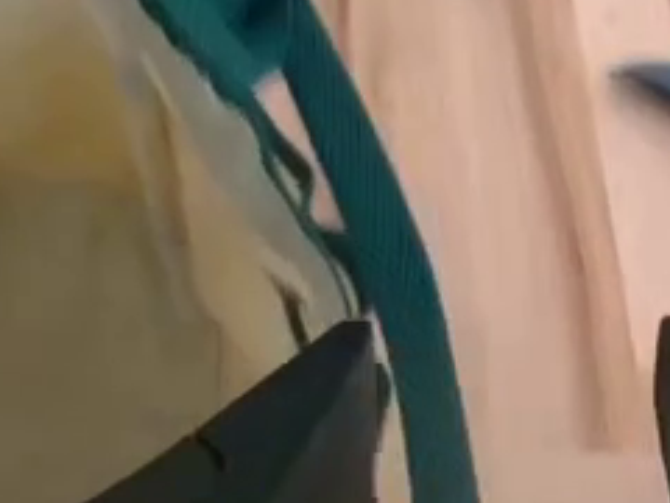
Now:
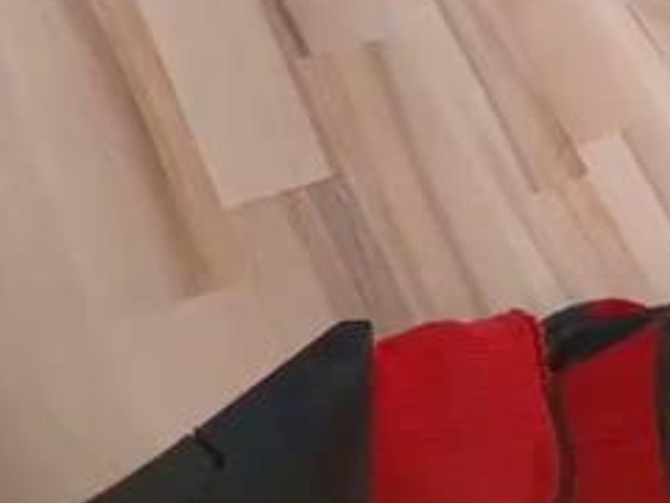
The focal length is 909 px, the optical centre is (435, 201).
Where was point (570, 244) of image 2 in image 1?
out of view
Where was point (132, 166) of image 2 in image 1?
[561, 299]
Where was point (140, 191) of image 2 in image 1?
[564, 326]
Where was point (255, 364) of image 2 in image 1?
out of view
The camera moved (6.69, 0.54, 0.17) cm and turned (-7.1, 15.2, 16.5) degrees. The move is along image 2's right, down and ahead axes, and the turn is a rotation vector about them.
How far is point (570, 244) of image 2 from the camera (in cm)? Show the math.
Same point in image 1: out of view, so can't triangulate
Depth ≈ 34.2 cm
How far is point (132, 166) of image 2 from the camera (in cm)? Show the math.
Same point in image 1: (561, 299)
Lens distortion: small
With the camera's turn undone = (561, 299) rotated by (7.1, -15.2, -16.5) degrees = (328, 182)
Parallax in x = 328 - 132 = 196 px
Pixels from centre = 328 - 435 = -107 px
Depth = (focal length * move right - pixels from centre * move ahead) / parallax = (909 * 6.69 - (-107) * 0.17) / 196 = (6081.21 - (-18.19)) / 196 = 6099.4 / 196 = 31.1 cm
